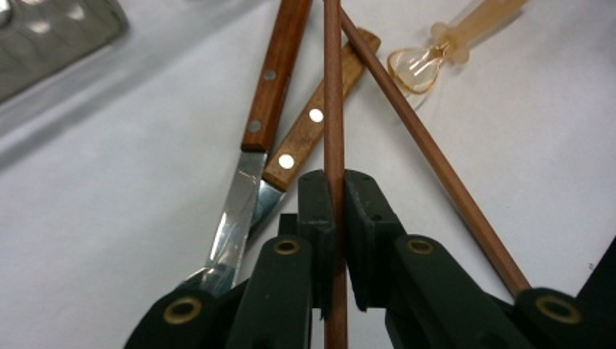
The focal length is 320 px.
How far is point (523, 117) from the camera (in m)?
0.179
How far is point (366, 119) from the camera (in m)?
0.162
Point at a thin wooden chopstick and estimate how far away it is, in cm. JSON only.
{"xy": [485, 237], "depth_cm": 14.7}
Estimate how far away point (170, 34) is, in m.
0.158
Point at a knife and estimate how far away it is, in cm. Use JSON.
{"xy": [218, 278], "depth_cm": 11.4}
